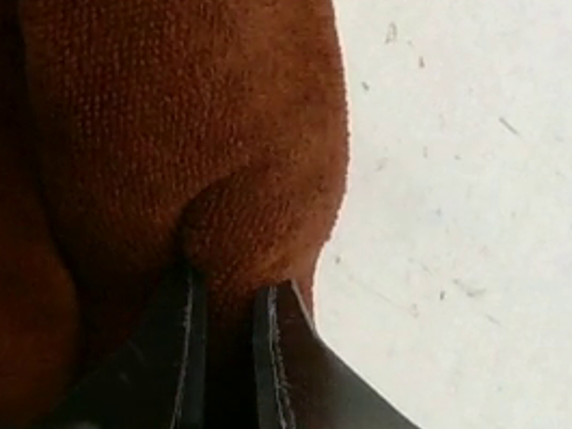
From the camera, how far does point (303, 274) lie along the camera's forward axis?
0.466 feet

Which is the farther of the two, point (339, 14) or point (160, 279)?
point (339, 14)

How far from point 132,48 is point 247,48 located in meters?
0.018

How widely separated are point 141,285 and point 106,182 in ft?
0.065

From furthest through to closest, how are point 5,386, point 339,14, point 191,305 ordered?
point 339,14
point 5,386
point 191,305

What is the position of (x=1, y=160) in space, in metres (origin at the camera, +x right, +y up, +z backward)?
(-0.053, 0.010, -0.155)

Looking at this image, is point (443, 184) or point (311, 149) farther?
point (443, 184)

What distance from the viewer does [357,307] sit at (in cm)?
23.0

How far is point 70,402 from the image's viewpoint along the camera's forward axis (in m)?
0.088

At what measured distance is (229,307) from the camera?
133 millimetres

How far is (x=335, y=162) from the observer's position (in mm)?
148

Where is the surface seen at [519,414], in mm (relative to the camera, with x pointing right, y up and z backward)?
(75, -65, -282)

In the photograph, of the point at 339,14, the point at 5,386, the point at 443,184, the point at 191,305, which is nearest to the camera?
the point at 191,305

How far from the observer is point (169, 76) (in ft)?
0.431

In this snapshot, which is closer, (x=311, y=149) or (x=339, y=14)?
(x=311, y=149)

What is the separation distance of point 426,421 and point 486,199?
0.073 m

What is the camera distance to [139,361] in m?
0.100

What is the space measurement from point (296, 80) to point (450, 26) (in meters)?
0.138

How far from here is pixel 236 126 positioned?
134 millimetres

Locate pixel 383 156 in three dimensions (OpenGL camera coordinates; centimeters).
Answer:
(2.7, 1.6, -24.0)

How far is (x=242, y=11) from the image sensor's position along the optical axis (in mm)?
136

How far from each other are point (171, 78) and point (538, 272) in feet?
0.648

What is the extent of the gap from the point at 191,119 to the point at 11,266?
4.9 cm
